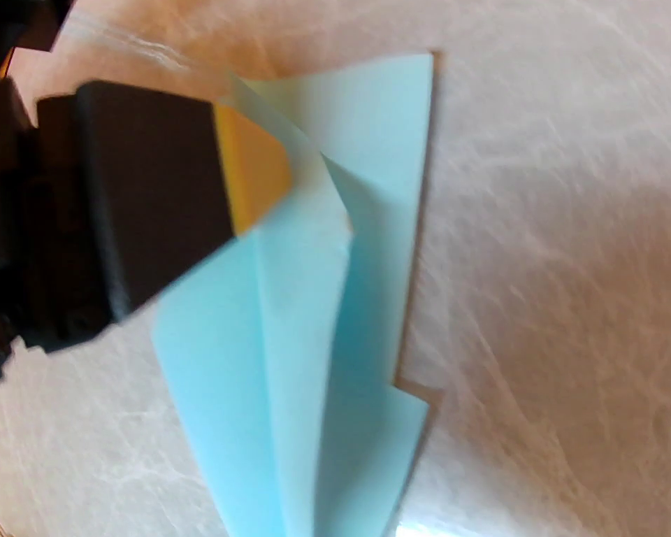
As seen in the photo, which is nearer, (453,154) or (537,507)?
(537,507)

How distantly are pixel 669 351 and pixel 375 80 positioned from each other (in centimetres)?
11.6

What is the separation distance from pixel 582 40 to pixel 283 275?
121 mm

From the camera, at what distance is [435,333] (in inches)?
4.88

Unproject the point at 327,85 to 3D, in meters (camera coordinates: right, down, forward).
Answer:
(-0.002, -0.063, 0.153)

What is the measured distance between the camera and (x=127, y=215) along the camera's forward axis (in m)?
0.100

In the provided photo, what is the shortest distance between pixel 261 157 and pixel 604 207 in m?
0.093

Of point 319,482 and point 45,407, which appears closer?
point 319,482

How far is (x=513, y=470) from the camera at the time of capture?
106 millimetres

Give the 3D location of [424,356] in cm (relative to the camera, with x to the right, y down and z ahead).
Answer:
(2.4, 2.4, 12.5)

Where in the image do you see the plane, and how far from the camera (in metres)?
[304, 353], 0.147 metres

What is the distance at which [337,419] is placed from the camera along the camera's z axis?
137mm

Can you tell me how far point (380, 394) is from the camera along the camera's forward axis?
130 millimetres

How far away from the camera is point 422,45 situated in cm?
13.4

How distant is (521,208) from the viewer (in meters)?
0.114

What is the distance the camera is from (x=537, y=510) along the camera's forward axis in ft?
0.330

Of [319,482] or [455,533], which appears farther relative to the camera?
[319,482]

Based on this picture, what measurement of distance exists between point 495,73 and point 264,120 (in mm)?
86
